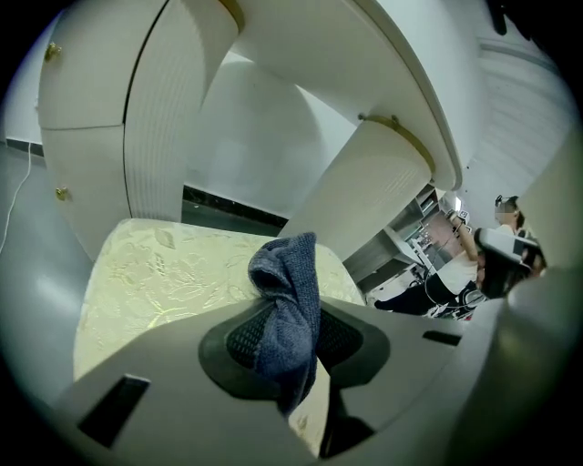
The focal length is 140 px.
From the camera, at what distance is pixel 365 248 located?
98.0 centimetres

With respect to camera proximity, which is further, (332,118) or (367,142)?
(332,118)

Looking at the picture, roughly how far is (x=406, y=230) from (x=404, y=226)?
0.06m

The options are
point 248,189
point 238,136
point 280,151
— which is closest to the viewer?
point 238,136

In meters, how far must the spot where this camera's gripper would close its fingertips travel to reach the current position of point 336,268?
0.14

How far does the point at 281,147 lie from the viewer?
594mm

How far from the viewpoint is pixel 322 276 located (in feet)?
0.64

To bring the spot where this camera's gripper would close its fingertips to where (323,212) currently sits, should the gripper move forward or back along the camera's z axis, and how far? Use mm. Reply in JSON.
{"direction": "forward", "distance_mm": 299}

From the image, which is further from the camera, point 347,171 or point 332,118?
point 332,118

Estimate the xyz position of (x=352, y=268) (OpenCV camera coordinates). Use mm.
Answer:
(494, 307, 1049)

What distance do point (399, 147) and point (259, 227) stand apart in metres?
0.80

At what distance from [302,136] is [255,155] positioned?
0.24 m

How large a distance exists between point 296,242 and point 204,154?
0.70 m

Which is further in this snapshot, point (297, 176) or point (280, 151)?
point (297, 176)

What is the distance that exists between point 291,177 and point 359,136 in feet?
1.45

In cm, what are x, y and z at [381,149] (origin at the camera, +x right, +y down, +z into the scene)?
(21.8, -20.0, 27.1)

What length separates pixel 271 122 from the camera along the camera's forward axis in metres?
0.50

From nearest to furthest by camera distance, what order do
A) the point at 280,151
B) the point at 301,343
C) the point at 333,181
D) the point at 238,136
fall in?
the point at 301,343 < the point at 333,181 < the point at 238,136 < the point at 280,151

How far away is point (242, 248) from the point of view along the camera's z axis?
15.7 cm

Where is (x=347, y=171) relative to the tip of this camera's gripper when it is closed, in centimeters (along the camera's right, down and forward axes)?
(14.5, -21.9, 23.5)

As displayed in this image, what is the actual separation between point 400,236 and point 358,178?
1385 mm

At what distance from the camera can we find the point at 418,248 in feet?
8.68

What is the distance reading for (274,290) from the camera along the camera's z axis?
0.08 metres

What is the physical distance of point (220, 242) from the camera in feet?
0.48

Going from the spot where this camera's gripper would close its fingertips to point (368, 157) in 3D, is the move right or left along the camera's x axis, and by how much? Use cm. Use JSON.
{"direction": "right", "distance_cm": 18.6}

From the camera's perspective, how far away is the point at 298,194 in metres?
0.81

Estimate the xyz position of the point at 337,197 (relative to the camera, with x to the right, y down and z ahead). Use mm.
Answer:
(129, -95, 371)
